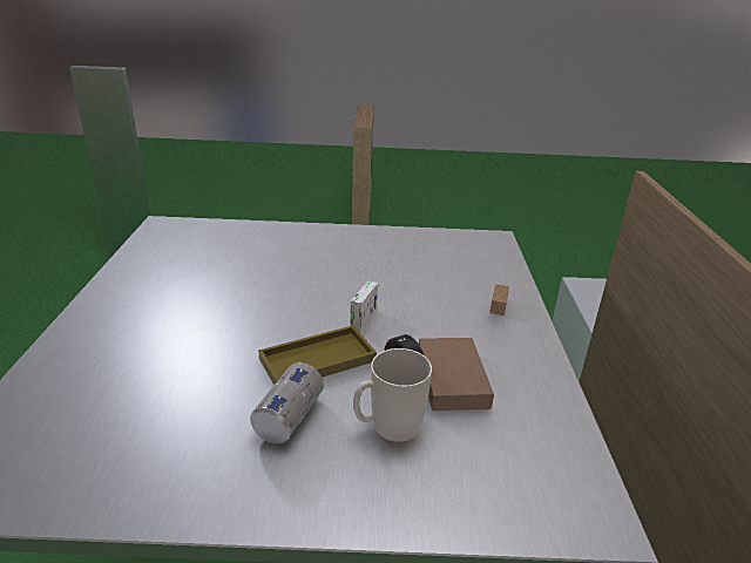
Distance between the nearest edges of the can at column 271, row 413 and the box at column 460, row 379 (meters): 0.172 m
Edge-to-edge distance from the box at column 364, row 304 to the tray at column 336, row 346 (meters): 0.007 m
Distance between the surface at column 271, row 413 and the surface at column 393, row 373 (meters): 0.198 m
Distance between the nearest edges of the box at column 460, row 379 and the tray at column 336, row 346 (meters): 0.078 m
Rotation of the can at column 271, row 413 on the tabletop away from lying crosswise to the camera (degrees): 70 degrees
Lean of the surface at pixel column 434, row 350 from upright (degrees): 90 degrees
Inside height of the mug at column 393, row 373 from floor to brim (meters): 0.111 m
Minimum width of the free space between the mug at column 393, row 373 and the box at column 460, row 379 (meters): 0.024 m
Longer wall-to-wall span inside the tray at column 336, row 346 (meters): 0.174 m
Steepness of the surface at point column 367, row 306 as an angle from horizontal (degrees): 89 degrees
